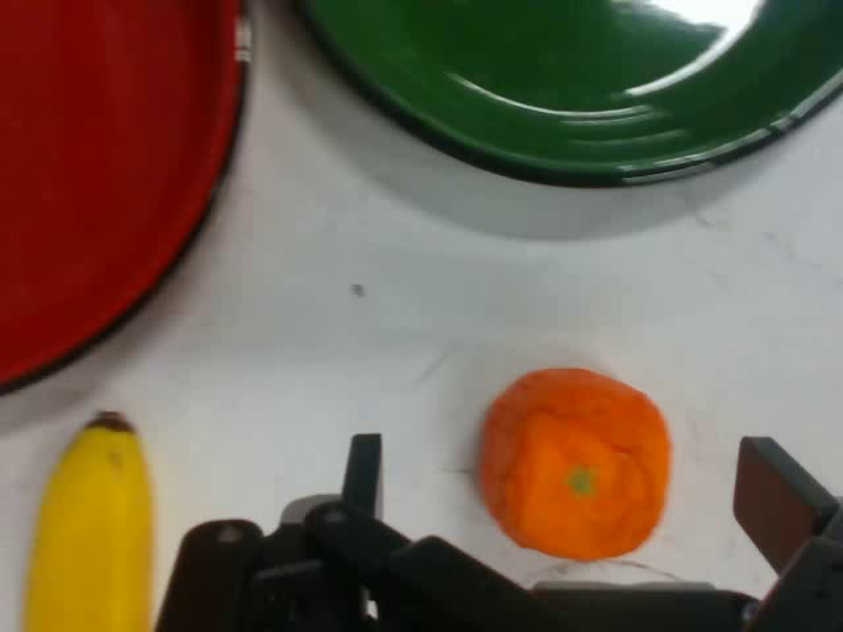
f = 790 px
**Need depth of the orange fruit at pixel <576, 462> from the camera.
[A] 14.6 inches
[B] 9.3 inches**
B

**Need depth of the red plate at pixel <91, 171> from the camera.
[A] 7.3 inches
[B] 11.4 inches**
B

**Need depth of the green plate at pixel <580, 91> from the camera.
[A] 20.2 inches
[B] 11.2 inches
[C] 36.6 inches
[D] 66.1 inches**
B

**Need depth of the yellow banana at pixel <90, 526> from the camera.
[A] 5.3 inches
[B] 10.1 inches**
B

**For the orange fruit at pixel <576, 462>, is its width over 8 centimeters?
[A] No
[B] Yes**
A

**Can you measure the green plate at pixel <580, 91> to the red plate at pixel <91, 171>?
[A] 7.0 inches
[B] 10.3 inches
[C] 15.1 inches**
A

